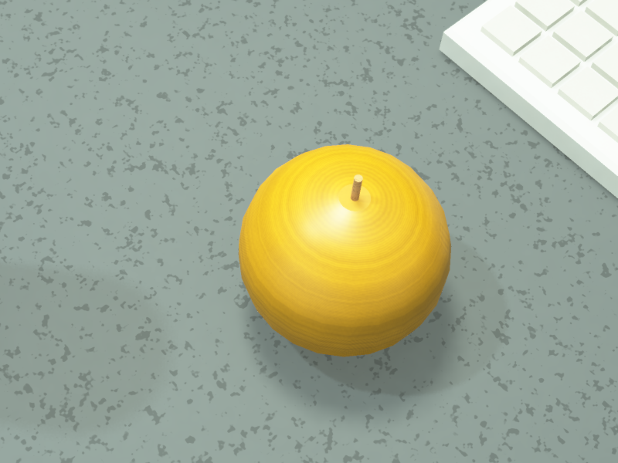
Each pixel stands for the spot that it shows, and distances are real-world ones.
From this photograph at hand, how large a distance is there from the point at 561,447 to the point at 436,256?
0.077 meters

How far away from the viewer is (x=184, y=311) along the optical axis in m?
0.398

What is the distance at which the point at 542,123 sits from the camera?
0.440 meters

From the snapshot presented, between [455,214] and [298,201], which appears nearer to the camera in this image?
[298,201]

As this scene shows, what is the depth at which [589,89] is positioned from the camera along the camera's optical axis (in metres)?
0.437

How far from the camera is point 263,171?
0.429 meters

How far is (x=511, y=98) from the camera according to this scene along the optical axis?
445 millimetres

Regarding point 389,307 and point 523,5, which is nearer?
point 389,307

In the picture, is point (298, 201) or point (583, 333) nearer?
point (298, 201)

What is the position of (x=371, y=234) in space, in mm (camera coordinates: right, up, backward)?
(18, -1, -349)

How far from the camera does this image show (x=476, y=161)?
0.438 m

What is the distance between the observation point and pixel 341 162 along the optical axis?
0.362 metres

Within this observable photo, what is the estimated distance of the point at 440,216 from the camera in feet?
1.206

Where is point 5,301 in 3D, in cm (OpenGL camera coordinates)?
(-9.9, -2.3, -39.5)

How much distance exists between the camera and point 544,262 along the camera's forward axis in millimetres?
418

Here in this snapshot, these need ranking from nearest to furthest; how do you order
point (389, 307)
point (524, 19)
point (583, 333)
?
point (389, 307), point (583, 333), point (524, 19)

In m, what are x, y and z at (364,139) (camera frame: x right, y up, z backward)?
(0.020, 0.033, -0.440)

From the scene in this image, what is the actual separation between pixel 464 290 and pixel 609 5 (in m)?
0.132

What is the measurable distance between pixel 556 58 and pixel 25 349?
215 millimetres

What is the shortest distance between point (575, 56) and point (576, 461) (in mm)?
151

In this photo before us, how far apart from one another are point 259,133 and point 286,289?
0.325 ft

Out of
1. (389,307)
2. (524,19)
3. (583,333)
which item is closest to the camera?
(389,307)

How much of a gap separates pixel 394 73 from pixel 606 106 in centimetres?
7.9
